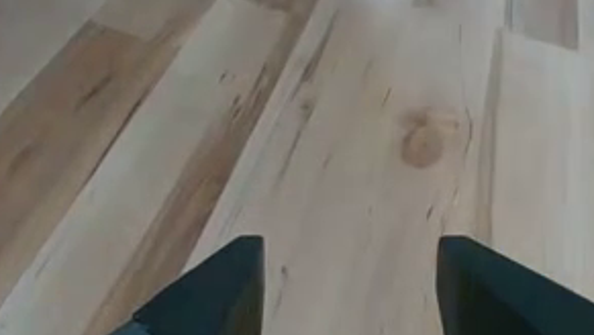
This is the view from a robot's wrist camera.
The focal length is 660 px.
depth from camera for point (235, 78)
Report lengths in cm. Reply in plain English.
The camera is separated from point (235, 78) by 28.0 cm.
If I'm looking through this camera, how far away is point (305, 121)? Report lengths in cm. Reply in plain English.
The image puts point (305, 121) at a depth of 27.0 cm.
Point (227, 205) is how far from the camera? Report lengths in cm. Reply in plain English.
The z-distance from the camera to point (227, 205) is 23.6 cm.
